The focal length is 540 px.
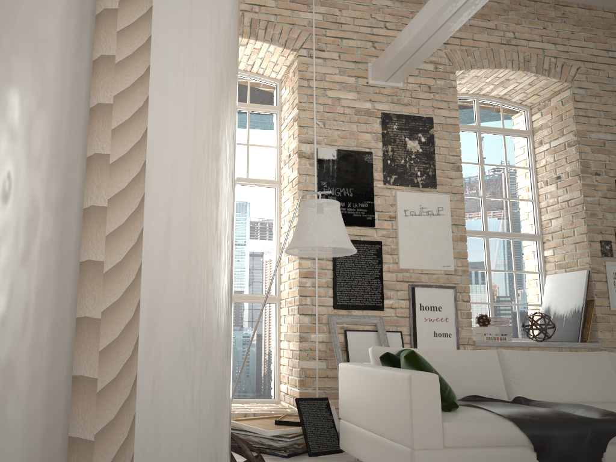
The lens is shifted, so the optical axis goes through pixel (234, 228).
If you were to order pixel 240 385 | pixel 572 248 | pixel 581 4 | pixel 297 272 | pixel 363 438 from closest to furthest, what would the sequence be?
pixel 363 438, pixel 297 272, pixel 240 385, pixel 572 248, pixel 581 4

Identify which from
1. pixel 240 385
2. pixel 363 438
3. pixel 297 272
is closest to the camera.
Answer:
pixel 363 438

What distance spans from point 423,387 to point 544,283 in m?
4.28

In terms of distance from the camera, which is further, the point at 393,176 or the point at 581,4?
the point at 581,4

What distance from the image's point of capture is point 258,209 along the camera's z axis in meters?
5.87

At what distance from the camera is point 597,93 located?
6131 mm

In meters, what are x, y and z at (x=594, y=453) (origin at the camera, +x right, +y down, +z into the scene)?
(2.00, 1.26, 2.99)

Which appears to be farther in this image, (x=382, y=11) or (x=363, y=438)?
(x=382, y=11)

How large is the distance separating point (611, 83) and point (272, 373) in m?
5.12

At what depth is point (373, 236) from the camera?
17.4 ft

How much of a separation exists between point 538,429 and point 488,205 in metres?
3.95

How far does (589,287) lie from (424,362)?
3674 millimetres

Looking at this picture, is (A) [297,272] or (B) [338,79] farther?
(B) [338,79]

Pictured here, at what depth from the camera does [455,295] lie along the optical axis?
5329 millimetres

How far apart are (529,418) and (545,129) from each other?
15.1ft

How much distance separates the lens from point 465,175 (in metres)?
6.42

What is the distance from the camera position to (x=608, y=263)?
225 inches

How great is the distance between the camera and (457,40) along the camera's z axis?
5915 millimetres

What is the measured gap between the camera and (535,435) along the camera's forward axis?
294cm

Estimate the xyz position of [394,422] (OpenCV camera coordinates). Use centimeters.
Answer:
(91, 110, 305)

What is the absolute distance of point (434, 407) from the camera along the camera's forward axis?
2.89 m

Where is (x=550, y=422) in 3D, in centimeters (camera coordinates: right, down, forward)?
(176, 108, 299)

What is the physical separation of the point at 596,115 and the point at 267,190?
382 cm
